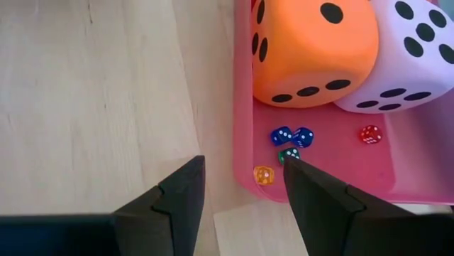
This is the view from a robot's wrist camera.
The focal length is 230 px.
Quick one: lateral offset from the jaws to the orange die at [314, 35] in centimetres? Digits only. Use signs: + is left.
-4.6
If the end effector wanted to touch the pink tray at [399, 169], how should it shift along each of its own axes in centimetres? Digits only. Use signs: + is left and down and forward.
-16.8, 6.6, 10.8
Is the orange die at [314, 35] still farther away than 4.2 cm along the line the tool tip is pointing? (Y/N)
Y
need the TCP aimed at the orange die at [314, 35], camera frame up or down?
up
